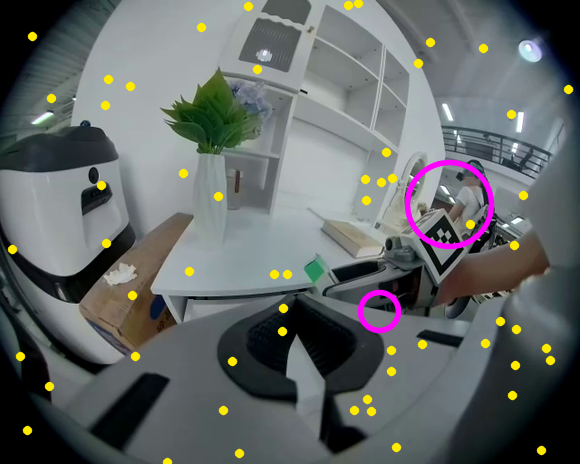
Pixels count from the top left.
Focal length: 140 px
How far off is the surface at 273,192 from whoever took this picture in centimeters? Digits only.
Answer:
52.9
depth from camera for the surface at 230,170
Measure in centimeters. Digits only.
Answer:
45.8
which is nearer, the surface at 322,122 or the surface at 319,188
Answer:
surface at 322,122
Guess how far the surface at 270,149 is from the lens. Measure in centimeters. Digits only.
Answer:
62.1
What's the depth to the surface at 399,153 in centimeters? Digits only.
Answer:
64.7
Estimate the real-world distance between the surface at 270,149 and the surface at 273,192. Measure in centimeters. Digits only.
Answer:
27.5
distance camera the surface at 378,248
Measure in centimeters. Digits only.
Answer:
44.2
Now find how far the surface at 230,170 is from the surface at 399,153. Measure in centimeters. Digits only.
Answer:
94.0
